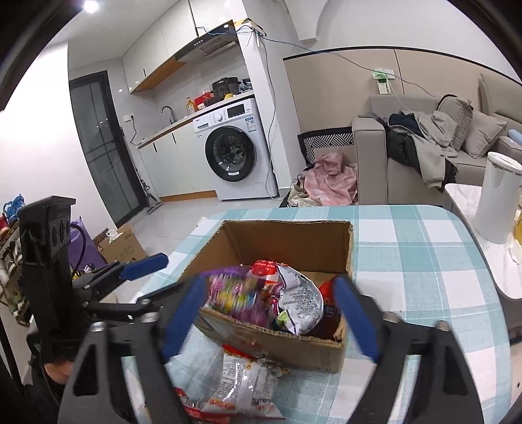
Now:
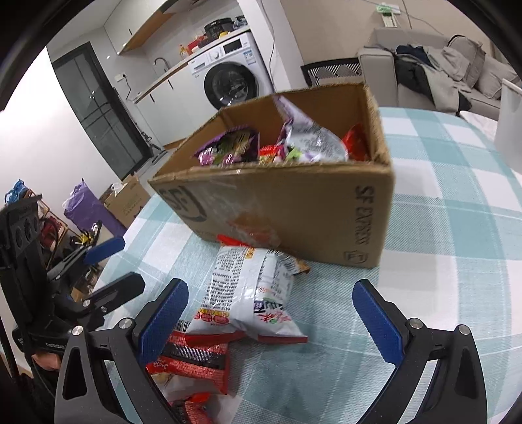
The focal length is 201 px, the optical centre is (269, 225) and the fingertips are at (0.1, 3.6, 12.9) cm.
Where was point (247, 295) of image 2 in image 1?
[247, 394]
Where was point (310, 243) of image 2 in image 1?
[290, 359]
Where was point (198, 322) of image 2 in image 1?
[212, 406]
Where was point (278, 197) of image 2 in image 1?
[270, 342]
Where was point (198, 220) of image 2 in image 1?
[207, 329]
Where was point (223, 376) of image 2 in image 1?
out of view
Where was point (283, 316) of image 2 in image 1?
[270, 405]
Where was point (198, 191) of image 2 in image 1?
[211, 320]
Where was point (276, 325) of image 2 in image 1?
[265, 411]
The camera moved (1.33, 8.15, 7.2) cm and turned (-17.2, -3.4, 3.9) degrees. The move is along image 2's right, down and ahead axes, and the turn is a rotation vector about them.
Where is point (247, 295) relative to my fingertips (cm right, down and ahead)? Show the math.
In image 1: (247, 394)
Lens distortion: too large to triangulate
Depth by eye: about 13.5 cm
Right of the camera: about -1.6 cm
Down from the camera: about 5.0 cm
From the fingertips = (right, down, depth) - fingertips = (-1.6, 5.0, 13.5) - (0.1, 3.6, 12.9) = (-1.7, 1.4, 0.6) cm
Between the fingers? maybe
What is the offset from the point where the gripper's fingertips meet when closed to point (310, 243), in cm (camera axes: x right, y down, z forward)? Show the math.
In image 1: (290, 359)
Lens distortion: too large to triangulate
Depth by eye: about 17.4 cm
Right of the camera = (x - centre x) * depth / focal length = (310 - 269) * 17.4 / 201 = 3.5 cm
Down from the camera = (y - centre y) * depth / focal length = (243 - 225) * 17.4 / 201 = 1.6 cm
From the fingertips = (right, down, depth) - fingertips = (3.5, 1.6, 17.4) - (0.1, 3.6, 12.9) = (3.4, -2.0, 4.5) cm
Between the fingers? no
